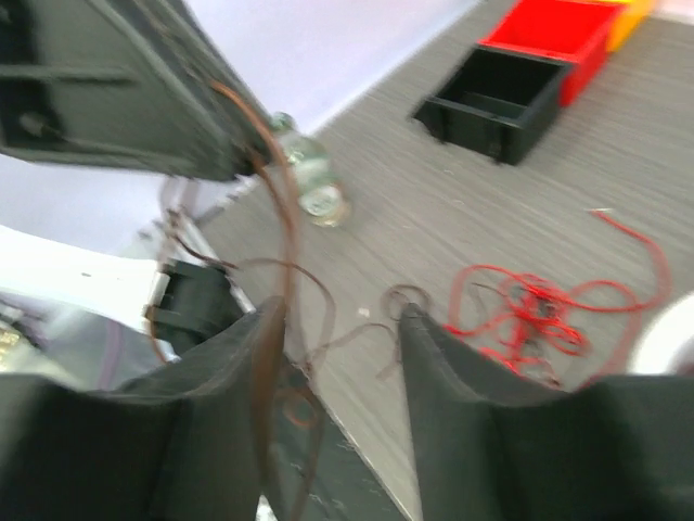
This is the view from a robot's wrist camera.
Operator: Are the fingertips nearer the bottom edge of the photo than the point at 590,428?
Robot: No.
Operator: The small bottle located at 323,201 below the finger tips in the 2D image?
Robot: No.
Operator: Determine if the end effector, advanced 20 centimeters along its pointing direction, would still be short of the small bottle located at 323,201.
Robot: yes
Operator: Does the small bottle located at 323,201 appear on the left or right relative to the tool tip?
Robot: Looks like left.
